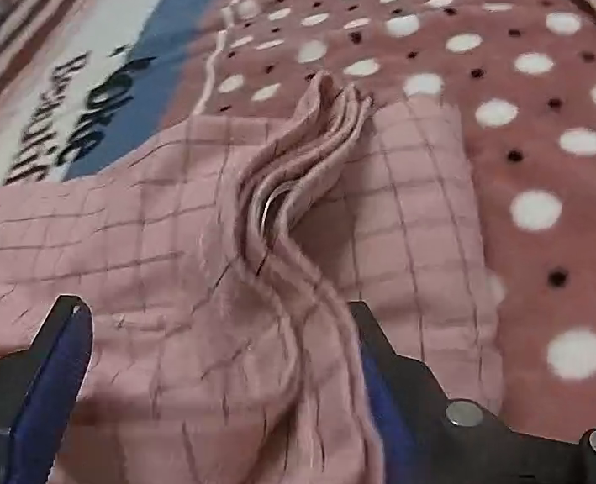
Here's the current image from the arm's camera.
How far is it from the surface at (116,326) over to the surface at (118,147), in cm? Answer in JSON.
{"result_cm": 20.1}

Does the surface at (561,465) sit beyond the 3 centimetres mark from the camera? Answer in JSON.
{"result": true}

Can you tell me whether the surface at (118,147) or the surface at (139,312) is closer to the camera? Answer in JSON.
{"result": "surface at (139,312)"}

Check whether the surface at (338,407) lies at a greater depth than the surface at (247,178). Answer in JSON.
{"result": false}

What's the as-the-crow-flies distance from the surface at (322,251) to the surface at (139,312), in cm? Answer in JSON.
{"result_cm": 6.3}

